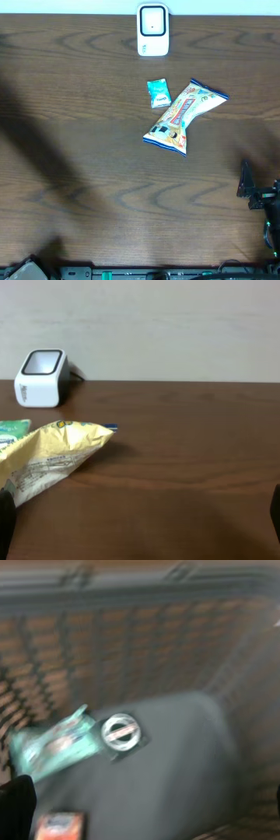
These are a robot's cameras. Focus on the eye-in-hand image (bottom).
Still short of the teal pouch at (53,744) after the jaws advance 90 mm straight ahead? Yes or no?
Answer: yes
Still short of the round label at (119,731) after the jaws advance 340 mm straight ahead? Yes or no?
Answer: no
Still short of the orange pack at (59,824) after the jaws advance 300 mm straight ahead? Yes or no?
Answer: no
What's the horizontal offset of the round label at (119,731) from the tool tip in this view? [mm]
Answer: 52 mm left
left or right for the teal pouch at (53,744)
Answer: left
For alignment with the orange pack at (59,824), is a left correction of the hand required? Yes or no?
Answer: yes
